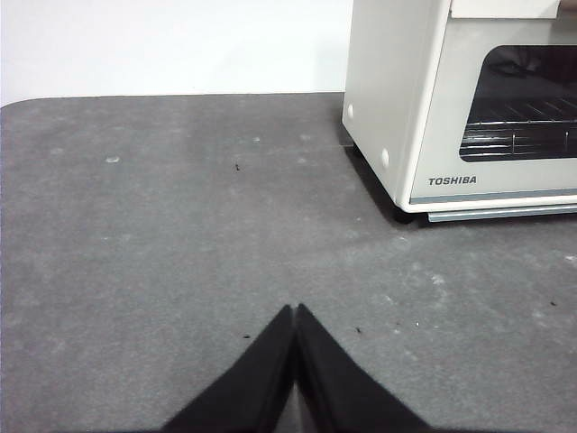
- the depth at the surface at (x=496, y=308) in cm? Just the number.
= 29.6
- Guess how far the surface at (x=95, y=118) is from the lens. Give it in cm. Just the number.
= 59.2
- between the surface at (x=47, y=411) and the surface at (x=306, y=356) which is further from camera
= surface at (x=47, y=411)
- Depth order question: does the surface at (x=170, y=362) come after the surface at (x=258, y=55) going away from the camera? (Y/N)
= N
